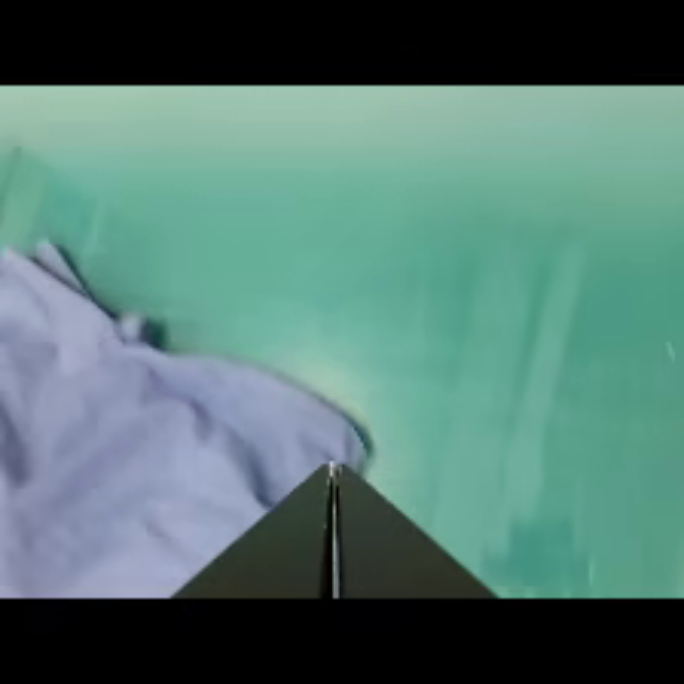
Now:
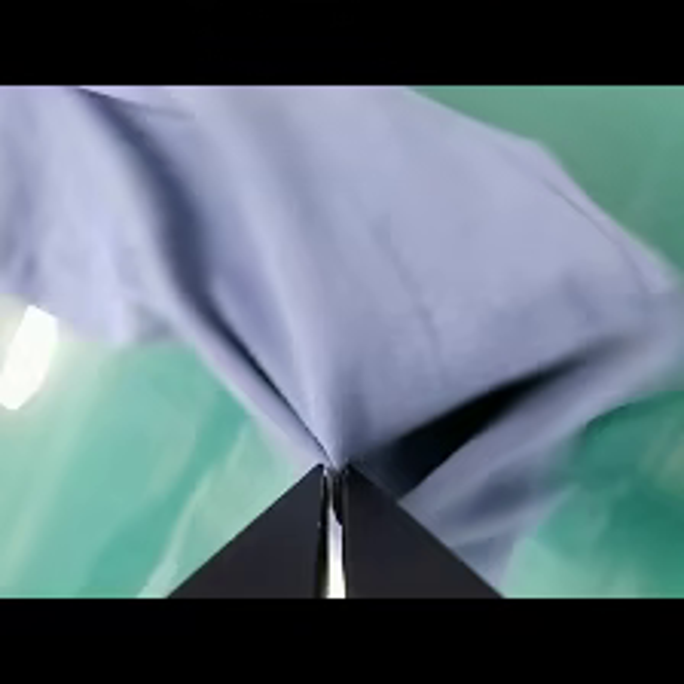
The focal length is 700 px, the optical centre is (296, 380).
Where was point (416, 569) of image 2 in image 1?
on the gripper
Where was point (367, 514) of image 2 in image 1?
on the gripper
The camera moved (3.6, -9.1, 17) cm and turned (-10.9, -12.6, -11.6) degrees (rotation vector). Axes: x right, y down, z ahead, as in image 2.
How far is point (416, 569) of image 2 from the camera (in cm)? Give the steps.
Same point in image 1: it moves with the camera, so can't triangulate
Depth ~ 11.1 cm
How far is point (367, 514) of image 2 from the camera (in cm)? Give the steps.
Same point in image 1: it moves with the camera, so can't triangulate
Depth ~ 13.5 cm
